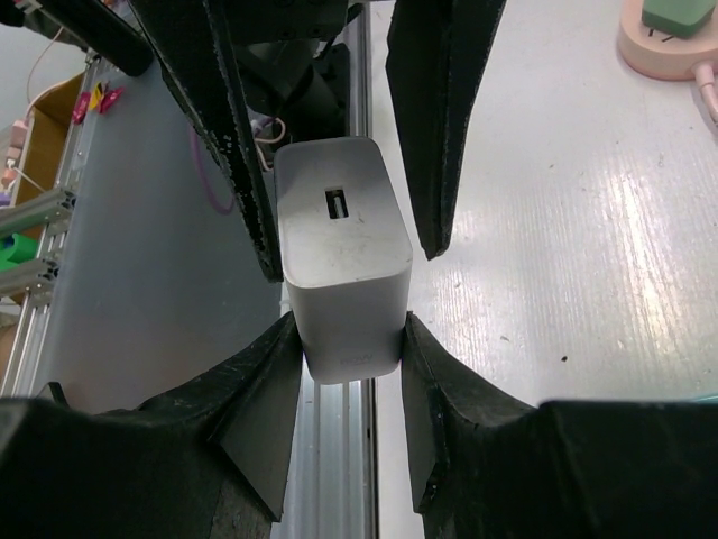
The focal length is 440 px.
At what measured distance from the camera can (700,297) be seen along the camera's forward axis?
0.953ft

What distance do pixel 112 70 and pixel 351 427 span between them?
78.6 cm

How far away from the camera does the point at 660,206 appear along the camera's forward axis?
1.047 ft

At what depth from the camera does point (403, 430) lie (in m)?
0.352

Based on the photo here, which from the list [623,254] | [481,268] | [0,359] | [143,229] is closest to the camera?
[623,254]

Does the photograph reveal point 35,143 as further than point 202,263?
Yes

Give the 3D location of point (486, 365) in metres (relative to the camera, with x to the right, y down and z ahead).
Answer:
(0.091, 0.076, 0.339)

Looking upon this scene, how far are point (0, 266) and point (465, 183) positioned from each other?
0.755 metres

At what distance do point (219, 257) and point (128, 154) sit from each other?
305 mm

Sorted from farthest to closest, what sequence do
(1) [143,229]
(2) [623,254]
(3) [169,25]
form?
(1) [143,229]
(2) [623,254]
(3) [169,25]

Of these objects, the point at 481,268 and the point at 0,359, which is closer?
the point at 481,268

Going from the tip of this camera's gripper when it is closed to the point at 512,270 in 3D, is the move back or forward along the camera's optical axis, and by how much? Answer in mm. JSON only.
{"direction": "forward", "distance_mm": 204}

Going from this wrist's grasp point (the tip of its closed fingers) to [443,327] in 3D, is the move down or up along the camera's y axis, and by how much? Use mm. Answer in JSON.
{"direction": "down", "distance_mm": 31}

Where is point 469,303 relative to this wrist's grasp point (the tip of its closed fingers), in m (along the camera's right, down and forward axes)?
(0.088, 0.011, 0.211)

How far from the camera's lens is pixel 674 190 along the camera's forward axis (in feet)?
1.043

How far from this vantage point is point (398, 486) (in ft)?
1.114

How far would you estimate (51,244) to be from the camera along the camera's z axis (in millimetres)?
698

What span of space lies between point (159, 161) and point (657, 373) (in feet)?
2.089

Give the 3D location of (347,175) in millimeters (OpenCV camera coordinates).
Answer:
(-6, -25, 122)

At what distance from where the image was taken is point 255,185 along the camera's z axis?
10.7 cm

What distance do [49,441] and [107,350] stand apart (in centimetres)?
60.4

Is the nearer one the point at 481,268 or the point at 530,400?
the point at 530,400

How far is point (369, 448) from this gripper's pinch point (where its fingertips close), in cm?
24.7

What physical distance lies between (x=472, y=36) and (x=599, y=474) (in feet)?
0.318

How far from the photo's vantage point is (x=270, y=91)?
387mm

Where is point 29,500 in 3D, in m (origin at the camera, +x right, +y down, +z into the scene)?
(-0.026, 0.018, 0.034)

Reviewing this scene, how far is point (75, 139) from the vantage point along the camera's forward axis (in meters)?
0.775
